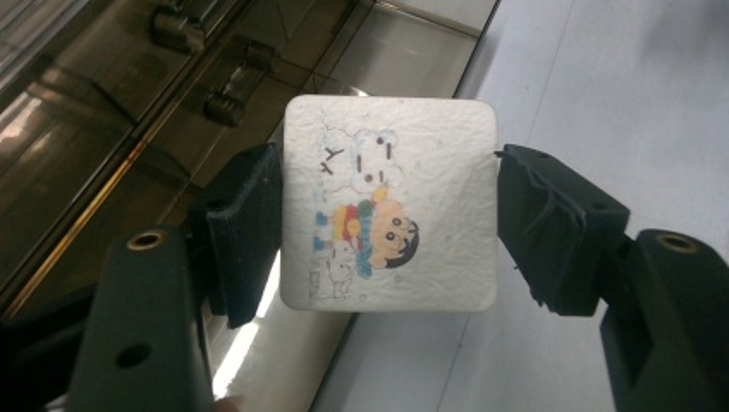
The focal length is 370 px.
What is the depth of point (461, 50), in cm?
20.2
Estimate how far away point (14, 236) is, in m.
0.083
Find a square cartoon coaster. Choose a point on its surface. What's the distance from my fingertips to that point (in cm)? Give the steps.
Where the fingertips would meet: pixel (381, 190), depth ≈ 10.8 cm
Square cartoon coaster: pixel (387, 249), depth ≈ 10.4 cm
Forward = object depth - fingertip depth = 10.4 - 10.8 = -0.4 cm
Right of the fingertips ≈ 0.2 cm
Down from the fingertips ≈ 1.7 cm
Distance = √(forward² + right² + down²) = √((-0.4)² + 0.2² + 1.7²) = 1.8 cm
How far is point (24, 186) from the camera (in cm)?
8.2
